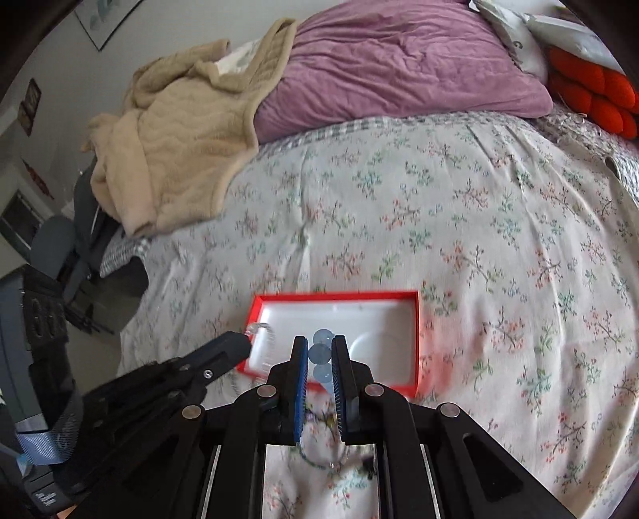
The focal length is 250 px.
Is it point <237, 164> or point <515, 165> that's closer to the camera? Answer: point <515, 165>
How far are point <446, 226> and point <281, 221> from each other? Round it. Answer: roughly 10in
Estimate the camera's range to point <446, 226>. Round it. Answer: roughly 12in
